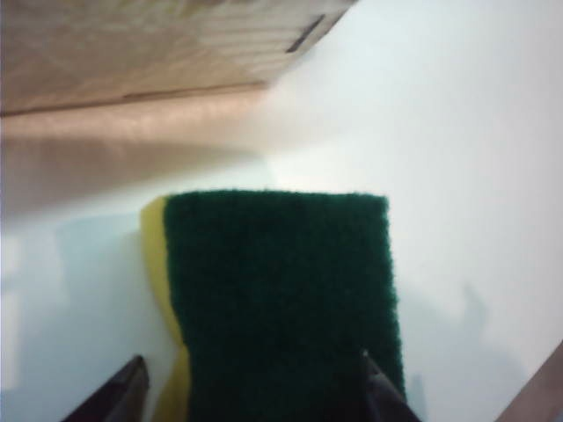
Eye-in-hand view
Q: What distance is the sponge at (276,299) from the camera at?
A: about 0.099 meters
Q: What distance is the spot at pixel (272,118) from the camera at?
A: about 0.140 meters
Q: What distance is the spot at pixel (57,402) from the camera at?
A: about 0.094 meters
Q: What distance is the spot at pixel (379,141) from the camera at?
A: about 0.167 meters
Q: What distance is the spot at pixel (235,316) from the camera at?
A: about 0.094 meters
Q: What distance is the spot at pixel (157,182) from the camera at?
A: about 0.115 meters
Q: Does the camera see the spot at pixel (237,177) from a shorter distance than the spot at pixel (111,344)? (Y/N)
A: N
